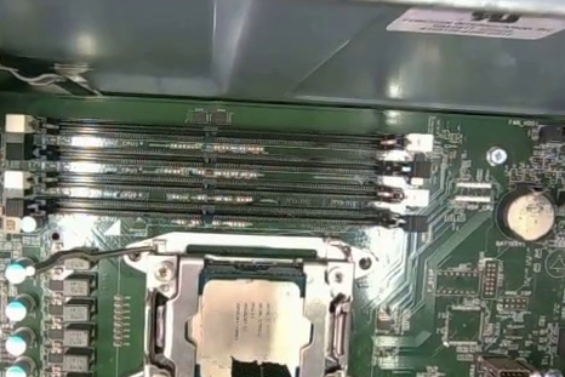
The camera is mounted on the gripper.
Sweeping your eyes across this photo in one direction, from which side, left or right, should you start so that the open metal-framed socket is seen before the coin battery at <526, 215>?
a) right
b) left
b
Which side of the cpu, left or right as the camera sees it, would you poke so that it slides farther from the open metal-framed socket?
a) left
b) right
a
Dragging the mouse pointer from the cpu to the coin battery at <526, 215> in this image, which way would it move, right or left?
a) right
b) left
a
